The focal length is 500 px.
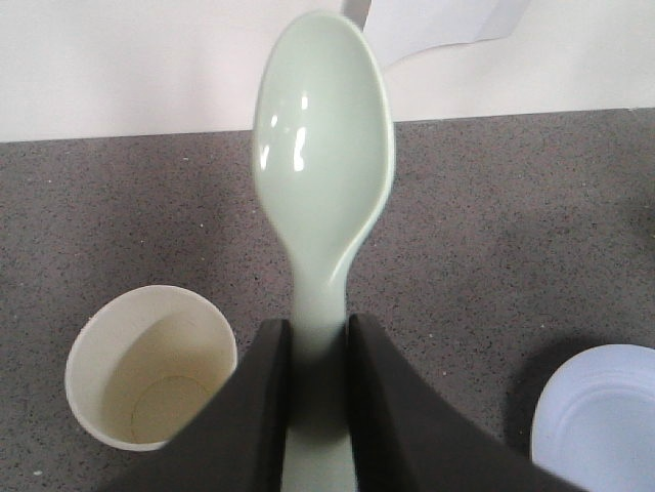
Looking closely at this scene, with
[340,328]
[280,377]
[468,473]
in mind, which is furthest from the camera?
[340,328]

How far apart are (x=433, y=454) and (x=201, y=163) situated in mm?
473

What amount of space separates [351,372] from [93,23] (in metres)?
0.404

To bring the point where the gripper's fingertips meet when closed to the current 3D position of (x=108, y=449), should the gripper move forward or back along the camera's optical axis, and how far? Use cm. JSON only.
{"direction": "forward", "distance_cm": 23.6}

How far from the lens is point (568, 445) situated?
393mm

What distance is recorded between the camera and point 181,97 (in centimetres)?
49.1

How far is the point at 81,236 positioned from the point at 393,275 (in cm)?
28.3

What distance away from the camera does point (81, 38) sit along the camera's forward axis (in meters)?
0.416

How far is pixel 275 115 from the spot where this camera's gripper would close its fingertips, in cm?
6.1

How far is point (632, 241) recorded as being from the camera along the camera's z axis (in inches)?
21.35

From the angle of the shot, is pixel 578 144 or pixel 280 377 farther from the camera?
pixel 578 144

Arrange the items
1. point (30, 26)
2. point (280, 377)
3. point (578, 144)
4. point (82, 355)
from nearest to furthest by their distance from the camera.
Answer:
point (280, 377)
point (82, 355)
point (30, 26)
point (578, 144)

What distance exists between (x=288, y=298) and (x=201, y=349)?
0.393 ft

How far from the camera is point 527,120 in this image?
0.625 meters

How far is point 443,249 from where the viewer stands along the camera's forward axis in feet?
1.636

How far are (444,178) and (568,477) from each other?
0.974 ft

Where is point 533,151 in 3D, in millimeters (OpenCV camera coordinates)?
(251, -86, 596)

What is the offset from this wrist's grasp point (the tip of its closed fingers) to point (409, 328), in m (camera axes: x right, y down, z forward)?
(0.079, 0.061, 0.324)

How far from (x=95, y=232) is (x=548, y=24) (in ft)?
1.582

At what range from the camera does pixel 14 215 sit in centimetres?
44.8

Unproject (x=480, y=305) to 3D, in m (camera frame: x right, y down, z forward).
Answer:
(0.148, 0.075, 0.467)

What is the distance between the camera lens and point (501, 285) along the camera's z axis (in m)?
0.484

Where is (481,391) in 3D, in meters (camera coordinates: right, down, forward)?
(0.133, 0.137, 0.420)

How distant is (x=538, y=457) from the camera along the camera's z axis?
14.47 inches

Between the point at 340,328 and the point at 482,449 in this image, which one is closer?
the point at 482,449

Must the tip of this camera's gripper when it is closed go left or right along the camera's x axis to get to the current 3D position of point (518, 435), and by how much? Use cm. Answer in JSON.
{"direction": "right", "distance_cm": 15.6}

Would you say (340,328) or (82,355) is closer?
(340,328)
